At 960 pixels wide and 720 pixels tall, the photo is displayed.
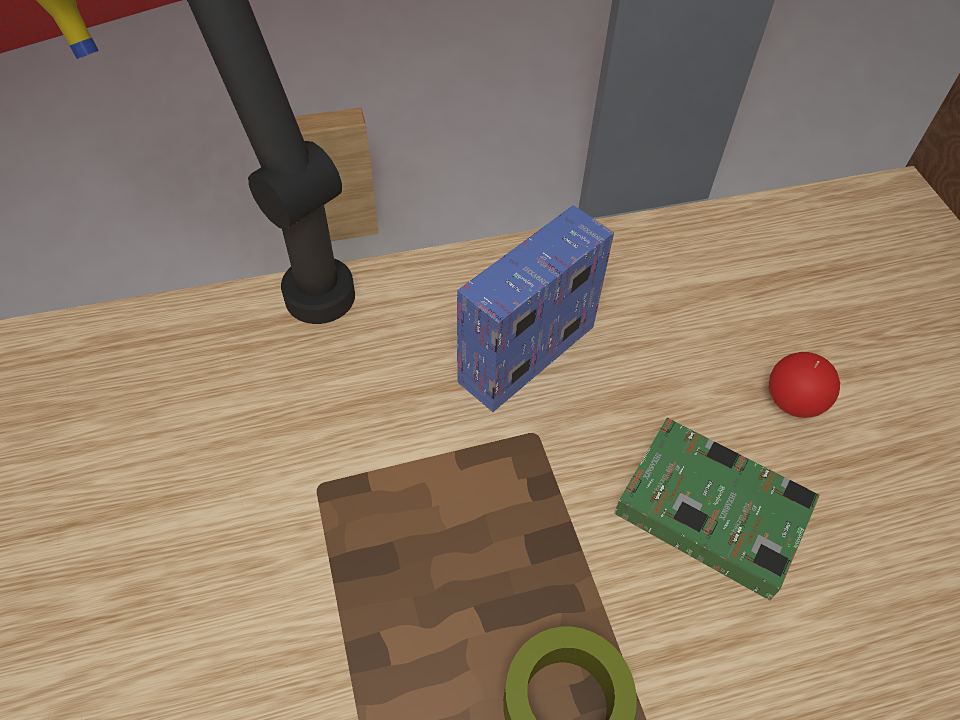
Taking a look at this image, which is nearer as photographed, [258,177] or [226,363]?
[258,177]

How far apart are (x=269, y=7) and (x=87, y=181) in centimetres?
104.3

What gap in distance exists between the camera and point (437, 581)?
0.798m

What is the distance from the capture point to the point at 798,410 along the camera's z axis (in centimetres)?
88.5

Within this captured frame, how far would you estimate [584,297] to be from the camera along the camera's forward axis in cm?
90.8

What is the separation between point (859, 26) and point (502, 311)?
9.419ft

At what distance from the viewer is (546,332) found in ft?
2.911

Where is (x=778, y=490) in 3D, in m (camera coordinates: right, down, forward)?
(0.310, 0.135, 0.829)

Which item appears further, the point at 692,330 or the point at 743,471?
the point at 692,330

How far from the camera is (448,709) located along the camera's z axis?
0.728m

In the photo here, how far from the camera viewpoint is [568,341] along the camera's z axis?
956 mm

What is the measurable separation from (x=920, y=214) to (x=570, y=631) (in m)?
0.804

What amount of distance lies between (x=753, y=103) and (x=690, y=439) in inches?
86.19

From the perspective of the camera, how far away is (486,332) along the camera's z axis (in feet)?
2.662

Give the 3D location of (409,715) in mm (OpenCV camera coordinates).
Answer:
(-64, 322, 724)

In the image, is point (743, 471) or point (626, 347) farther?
point (626, 347)

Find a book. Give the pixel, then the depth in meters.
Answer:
(718, 508), 0.816 meters

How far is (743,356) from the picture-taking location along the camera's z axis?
0.970 m
